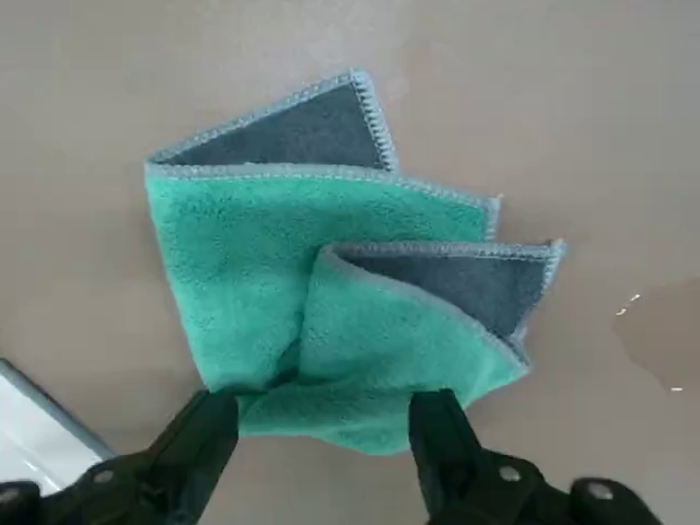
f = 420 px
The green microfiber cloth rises 26 millimeters from the table.
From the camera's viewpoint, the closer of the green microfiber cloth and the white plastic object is the green microfiber cloth.
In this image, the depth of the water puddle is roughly 192 millimeters.
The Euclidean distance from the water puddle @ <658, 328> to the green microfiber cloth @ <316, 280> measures 159 millimeters.
